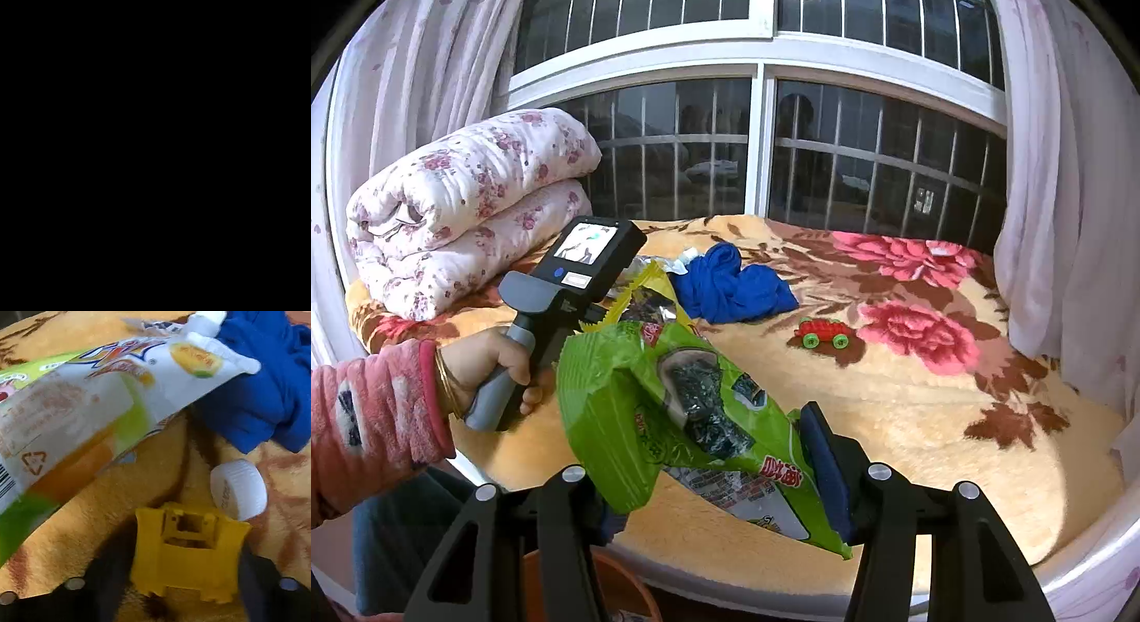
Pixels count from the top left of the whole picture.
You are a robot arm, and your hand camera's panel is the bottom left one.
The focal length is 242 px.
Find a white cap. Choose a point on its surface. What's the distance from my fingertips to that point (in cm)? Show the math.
Where the fingertips would meet: at (182, 544), depth ≈ 13.1 cm
White cap: at (238, 495), depth ≈ 10.6 cm
Forward = object depth − fingertip depth = 10.6 − 13.1 = -2.5 cm
Right of the fingertips ≈ 2.5 cm
Down from the fingertips ≈ -2.9 cm
Straight-line distance = √(forward² + right² + down²) = √((-2.5)² + 2.5² + (-2.9)²) = 4.6 cm
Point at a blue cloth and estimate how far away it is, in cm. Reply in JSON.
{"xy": [291, 395], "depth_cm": 11.0}
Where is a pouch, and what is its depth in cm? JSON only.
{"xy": [56, 446], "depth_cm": 6.0}
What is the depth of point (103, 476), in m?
0.14
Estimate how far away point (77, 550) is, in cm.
11.7
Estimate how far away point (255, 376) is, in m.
0.10
